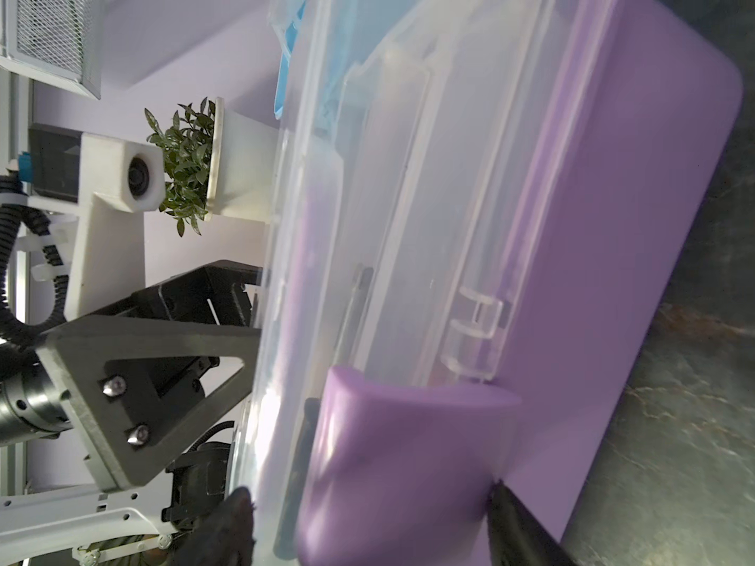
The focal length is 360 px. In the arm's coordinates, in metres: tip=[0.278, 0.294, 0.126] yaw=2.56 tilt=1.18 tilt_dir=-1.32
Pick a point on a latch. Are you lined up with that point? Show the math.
Latch: at (408, 482)
Where the gripper would land if lowered straight down: (543, 479)
Error right in the image ≈ 0.018 m (measured parallel to the ground, though from here the point appears left of the landing spot)
Error up in the image ≈ 0.011 m
Image right, in the arm's axes = (cos(yaw), sin(yaw)) = (cos(2.56), sin(2.56)) = (-0.836, 0.549)
Image up, in the arm's axes = (-sin(yaw), cos(yaw)) = (-0.549, -0.836)
Move = error right · image right + error up · image up = 0.018 · (-0.836, 0.549) + 0.011 · (-0.549, -0.836) = (-0.021, 0.001) m
Goal = tip + move = (0.278, 0.294) + (-0.021, 0.001) = (0.257, 0.295) m
Length of the move = √((-0.021)² + 0.001²) = 0.021 m
Lined up (within 0.02 m)? 0.021 ≥ 0.02, so no
